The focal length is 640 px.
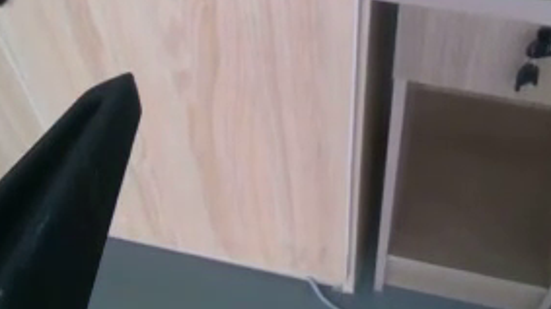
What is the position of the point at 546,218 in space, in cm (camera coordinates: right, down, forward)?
(46.3, 11.1, 107.1)

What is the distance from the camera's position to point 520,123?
3.866 feet

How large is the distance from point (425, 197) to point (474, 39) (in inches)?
20.81

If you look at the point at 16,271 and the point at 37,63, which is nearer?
the point at 16,271

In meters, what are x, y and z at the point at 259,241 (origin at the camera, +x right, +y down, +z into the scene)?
(-0.022, 0.140, 1.042)

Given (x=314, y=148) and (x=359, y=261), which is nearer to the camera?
(x=314, y=148)

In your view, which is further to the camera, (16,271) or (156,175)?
(156,175)

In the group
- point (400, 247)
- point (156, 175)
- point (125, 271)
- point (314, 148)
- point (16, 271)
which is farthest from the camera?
point (125, 271)

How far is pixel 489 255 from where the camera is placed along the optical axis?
1.05 metres

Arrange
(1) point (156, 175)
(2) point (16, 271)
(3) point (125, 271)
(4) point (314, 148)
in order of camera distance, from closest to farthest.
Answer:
(2) point (16, 271)
(4) point (314, 148)
(1) point (156, 175)
(3) point (125, 271)

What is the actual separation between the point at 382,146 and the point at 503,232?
11.47 inches

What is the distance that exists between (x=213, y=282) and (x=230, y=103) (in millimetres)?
492

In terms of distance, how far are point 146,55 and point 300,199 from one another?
29.9 centimetres

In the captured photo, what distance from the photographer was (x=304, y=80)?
72.3 cm

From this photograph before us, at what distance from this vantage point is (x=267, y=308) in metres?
1.15

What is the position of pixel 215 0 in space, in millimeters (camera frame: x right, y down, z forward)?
(-61, -160, 668)

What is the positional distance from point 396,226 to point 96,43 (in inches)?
22.80

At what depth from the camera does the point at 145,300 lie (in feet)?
3.85

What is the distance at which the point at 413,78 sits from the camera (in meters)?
0.69

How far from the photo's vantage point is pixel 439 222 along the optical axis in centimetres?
108.9

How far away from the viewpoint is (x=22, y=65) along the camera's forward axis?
85.3 cm

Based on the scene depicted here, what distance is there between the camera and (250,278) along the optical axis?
118.1cm
